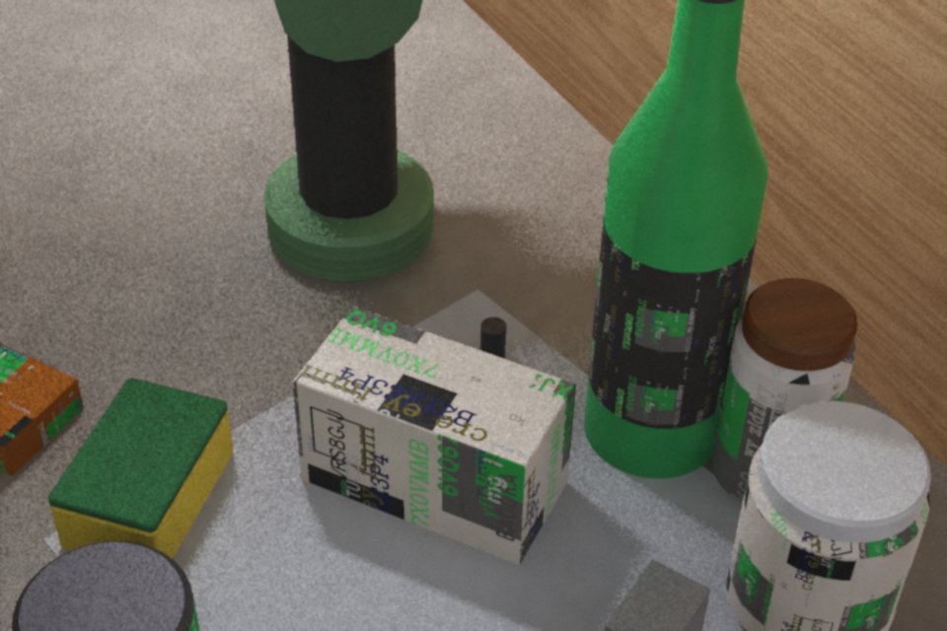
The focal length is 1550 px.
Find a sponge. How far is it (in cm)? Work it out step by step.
Position in the image: (143, 468)
Edges: (101, 542), (188, 391)
Size in pixels = √((188 − 101)² + (542 − 391)²) = 174 px
Real size ≈ 9.3 cm
Distance = focal length × real size ÷ size in pixels = 1550 × 9.3 ÷ 174 = 82.8 cm
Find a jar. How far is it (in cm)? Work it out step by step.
Position in the image: (829, 522)
Edges: (742, 504), (918, 542)
Size in pixels = √((918 − 742)² + (542 − 504)²) = 180 px
Real size ≈ 8.1 cm
Distance = focal length × real size ÷ size in pixels = 1550 × 8.1 ÷ 180 = 69.8 cm
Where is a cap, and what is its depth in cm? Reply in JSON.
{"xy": [493, 336], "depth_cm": 88.7}
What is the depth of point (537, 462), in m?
0.763
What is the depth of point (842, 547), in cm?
69.4
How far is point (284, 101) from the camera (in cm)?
109.1
